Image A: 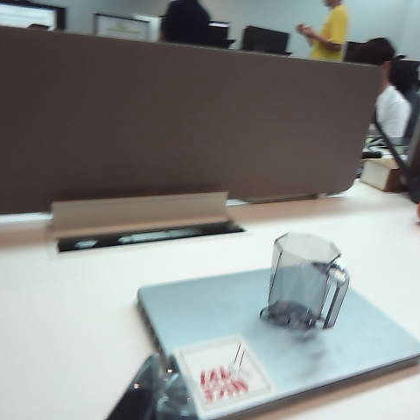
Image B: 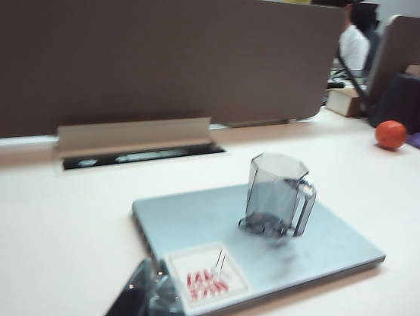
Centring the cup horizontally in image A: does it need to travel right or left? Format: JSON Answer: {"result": "left"}
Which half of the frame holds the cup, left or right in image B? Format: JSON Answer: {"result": "right"}
